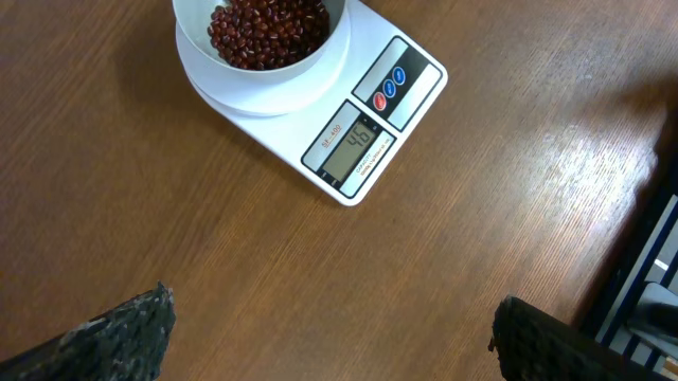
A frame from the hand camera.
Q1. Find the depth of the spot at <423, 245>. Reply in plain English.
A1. Maybe 30.7 centimetres.

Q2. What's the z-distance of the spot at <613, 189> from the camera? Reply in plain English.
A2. It's about 31.9 centimetres away.

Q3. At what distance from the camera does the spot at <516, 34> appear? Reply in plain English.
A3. It's about 32.9 centimetres away.

